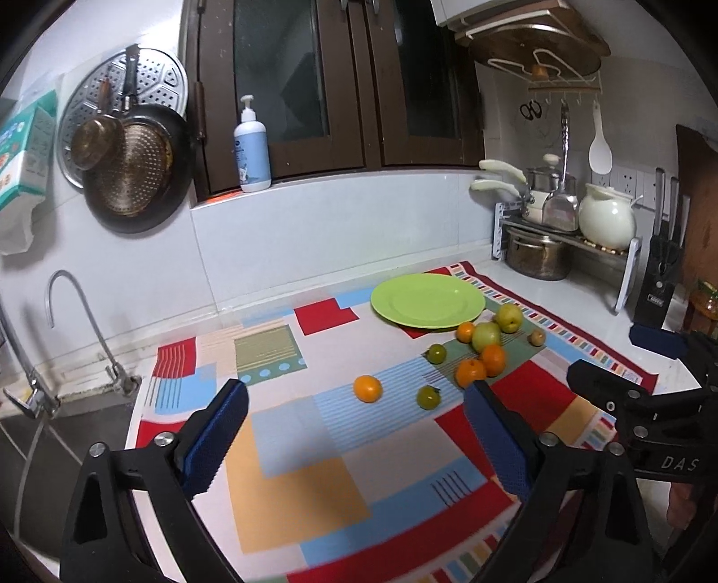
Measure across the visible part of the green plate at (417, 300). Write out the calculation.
Actual size ≈ 22.1 cm
Opposite edges: (370, 298), (485, 303)
Size in pixels = √((485 − 370)² + (303 − 298)²) = 115 px
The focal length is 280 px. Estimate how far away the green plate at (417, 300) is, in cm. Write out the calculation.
Depth = focal length × actual size / size in pixels = 280 × 22.1 / 115 = 53.8 cm
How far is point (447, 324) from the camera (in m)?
0.431
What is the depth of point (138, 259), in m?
0.388
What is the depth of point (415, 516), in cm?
19.0
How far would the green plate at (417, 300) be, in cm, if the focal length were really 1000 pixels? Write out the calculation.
Depth = focal length × actual size / size in pixels = 1000 × 22.1 / 115 = 192.2 cm
